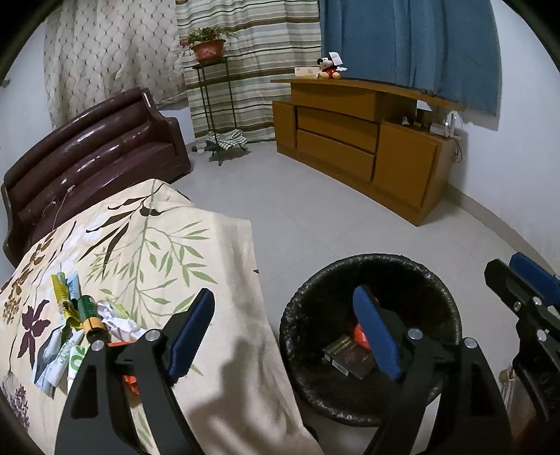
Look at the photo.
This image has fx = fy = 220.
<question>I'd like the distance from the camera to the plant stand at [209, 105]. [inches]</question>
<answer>I'd say 62.0 in.</answer>
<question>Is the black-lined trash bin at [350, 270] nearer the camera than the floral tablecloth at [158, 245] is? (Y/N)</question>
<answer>N</answer>
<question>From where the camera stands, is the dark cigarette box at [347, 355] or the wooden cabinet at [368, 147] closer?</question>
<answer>The dark cigarette box sits closer.</answer>
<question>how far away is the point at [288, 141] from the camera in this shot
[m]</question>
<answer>About 1.626 m from the camera.</answer>
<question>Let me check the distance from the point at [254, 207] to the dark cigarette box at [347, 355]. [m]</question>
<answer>My estimate is 1.082 m.</answer>
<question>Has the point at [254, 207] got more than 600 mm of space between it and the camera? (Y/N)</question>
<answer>Y</answer>
